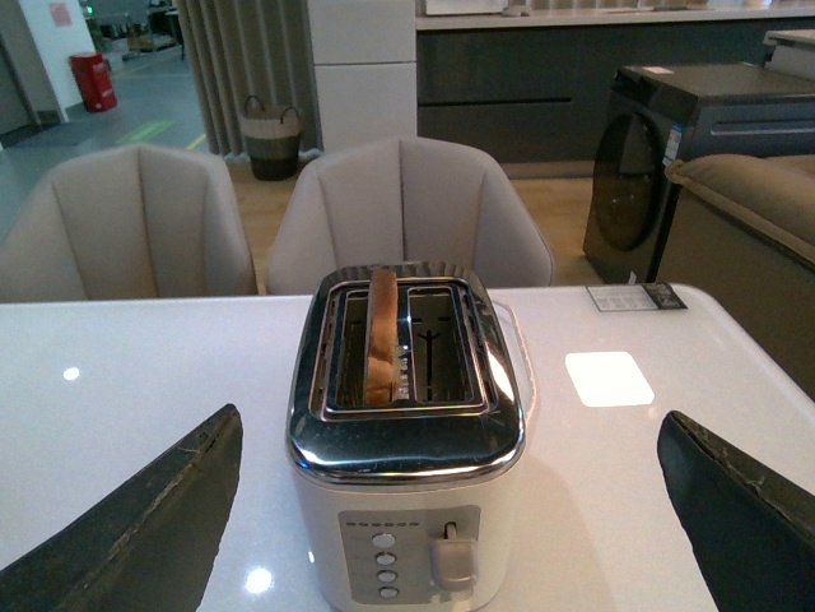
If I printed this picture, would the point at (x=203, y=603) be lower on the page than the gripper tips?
Yes
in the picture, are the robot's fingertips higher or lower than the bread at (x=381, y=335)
Lower
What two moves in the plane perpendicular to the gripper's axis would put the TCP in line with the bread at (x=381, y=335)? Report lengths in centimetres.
Left 3 centimetres and down 12 centimetres
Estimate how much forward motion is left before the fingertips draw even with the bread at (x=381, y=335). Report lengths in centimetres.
21 centimetres
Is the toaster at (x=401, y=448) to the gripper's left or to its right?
Left
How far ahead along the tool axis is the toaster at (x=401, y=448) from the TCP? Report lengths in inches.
5 inches
